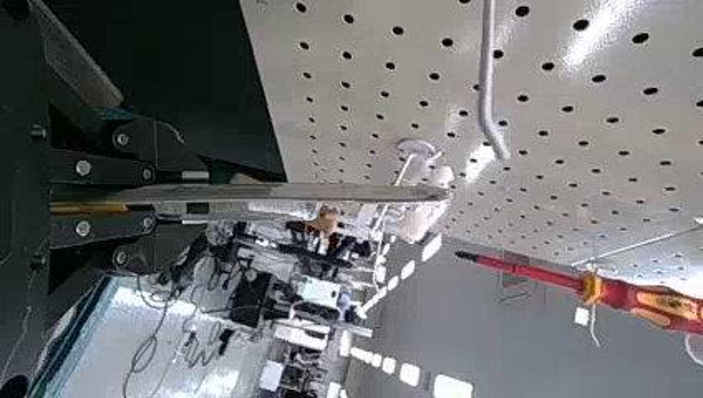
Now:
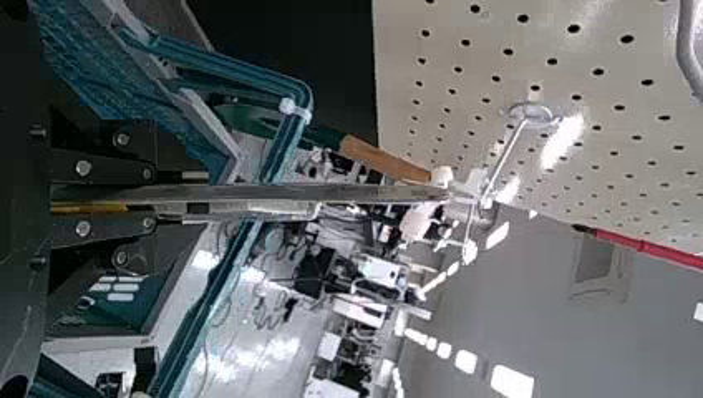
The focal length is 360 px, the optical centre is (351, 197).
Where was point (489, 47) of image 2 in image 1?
[367, 90]
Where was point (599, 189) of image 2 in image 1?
[488, 213]
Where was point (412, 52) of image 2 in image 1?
[299, 91]
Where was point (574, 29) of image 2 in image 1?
[434, 76]
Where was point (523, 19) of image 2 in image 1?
[390, 66]
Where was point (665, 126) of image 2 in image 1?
[526, 159]
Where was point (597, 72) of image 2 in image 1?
[462, 113]
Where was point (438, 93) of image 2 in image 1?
[331, 129]
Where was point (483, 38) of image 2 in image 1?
[360, 83]
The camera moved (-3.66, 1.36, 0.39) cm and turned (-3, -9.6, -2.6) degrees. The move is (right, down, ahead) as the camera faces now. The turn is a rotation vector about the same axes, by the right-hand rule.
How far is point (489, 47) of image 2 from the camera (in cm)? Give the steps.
Same point in image 1: (367, 90)
Lens distortion: small
Corrected for the turn = (367, 90) rotated by (3, 9.6, 2.6) degrees = (435, 69)
Disparity in x = 435 - 489 = -54 px
Pixels from centre = 435 - 351 = 84 px
Depth = (focal length · move right - pixels from centre · move ahead) / disparity = (360 · (-3.66) - 84 · 0.39) / (-54) = (-1317.6 - 32.76) / (-54) = -1350.36 / (-54) = 25.0 cm
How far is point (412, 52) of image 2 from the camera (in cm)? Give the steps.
Same point in image 1: (299, 91)
Lens distortion: small
Corrected for the turn = (299, 91) rotated by (3, 9.6, 2.6) degrees = (365, 70)
Disparity in x = 365 - 412 = -47 px
Pixels from centre = 365 - 351 = 14 px
Depth = (focal length · move right - pixels from centre · move ahead) / disparity = (360 · (-3.66) - 14 · 0.39) / (-47) = (-1317.6 - 5.46) / (-47) = -1323.06 / (-47) = 28.2 cm
